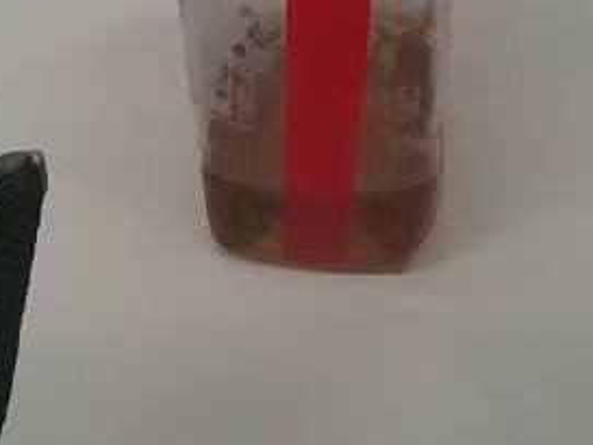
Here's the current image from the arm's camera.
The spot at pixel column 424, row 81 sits 6 in from the camera.
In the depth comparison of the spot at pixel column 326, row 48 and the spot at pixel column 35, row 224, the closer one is the spot at pixel column 35, row 224.
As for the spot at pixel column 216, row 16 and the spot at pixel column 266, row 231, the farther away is the spot at pixel column 266, row 231.
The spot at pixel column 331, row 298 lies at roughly 6 in from the camera.
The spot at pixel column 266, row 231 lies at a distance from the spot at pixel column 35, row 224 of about 3 in.
